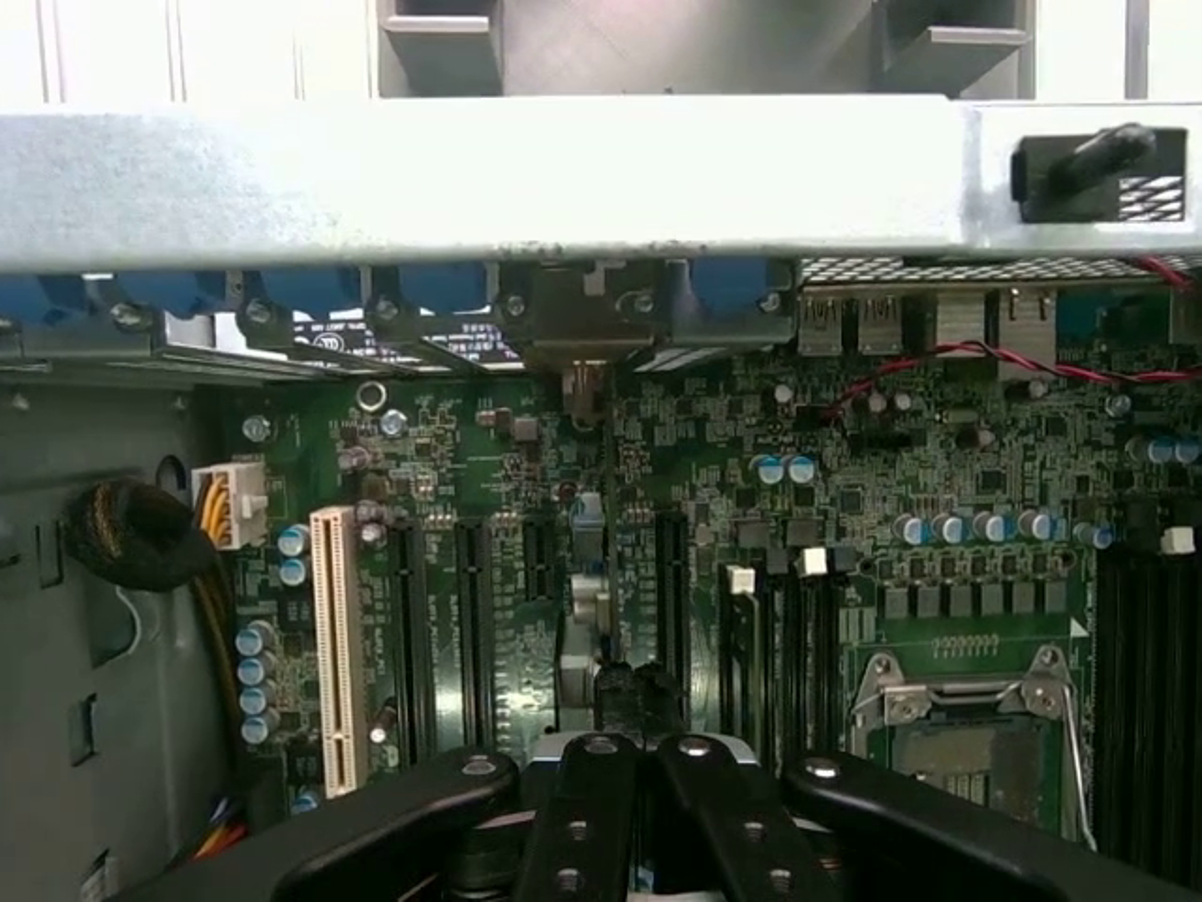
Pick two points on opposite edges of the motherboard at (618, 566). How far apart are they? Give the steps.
Physical size ≈ 27.5 cm
Edges: (235, 566), (1097, 566)
Apparent size = 1097 - 235 = 862 px
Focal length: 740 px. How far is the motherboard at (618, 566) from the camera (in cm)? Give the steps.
Distance = focal length · physical size / apparent size = 740 · 27.5 / 862 = 23.6 cm
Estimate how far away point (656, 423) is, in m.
0.230
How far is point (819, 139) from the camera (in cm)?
7.7
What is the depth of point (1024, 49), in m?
0.249
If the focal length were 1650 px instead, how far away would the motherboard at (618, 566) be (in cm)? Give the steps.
Distance = focal length · physical size / apparent size = 1650 · 27.5 / 862 = 52.6 cm
